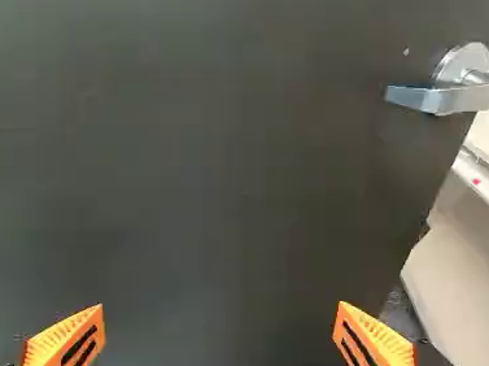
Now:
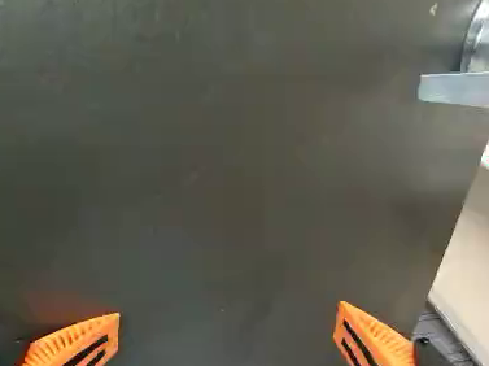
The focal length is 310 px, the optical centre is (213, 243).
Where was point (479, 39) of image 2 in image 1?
[439, 77]
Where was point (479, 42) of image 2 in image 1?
[439, 78]
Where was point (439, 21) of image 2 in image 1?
[410, 58]
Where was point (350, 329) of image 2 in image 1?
on the gripper
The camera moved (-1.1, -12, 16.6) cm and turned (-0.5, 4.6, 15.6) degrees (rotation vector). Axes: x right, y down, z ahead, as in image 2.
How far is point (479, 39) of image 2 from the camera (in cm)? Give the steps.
In image 1: (439, 77)
Lens distortion: too large to triangulate
Depth: about 20.6 cm
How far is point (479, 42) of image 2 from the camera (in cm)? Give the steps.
In image 1: (439, 78)
Lens distortion: too large to triangulate
Depth: about 20.7 cm
